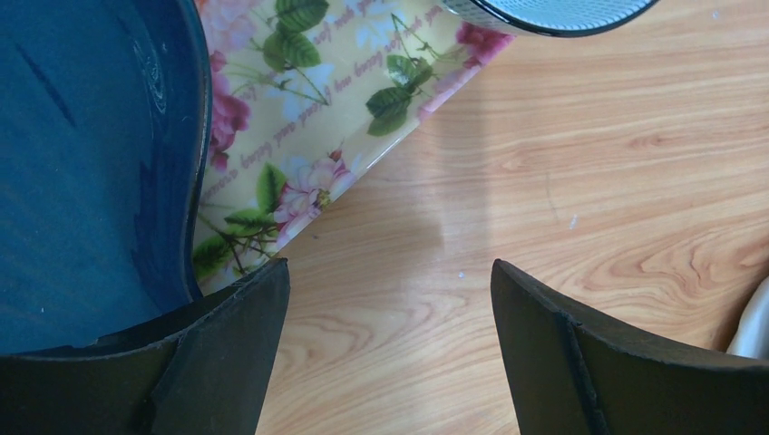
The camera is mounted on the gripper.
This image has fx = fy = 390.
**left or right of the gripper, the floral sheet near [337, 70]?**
For the floral sheet near [337, 70], it's left.

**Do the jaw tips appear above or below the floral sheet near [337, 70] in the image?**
In the image, the jaw tips are below the floral sheet near [337, 70].

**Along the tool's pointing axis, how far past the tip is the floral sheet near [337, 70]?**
Something like 4.5 centimeters.

